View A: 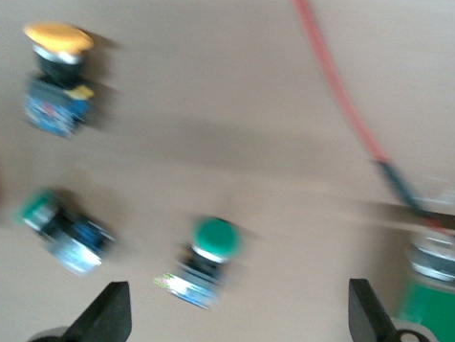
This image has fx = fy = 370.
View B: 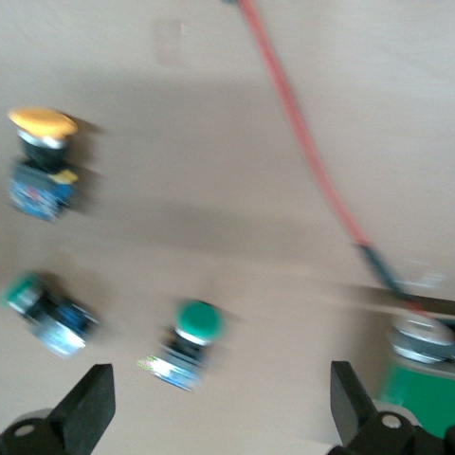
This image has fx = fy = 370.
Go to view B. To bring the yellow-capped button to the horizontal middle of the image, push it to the right.
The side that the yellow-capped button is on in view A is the left.
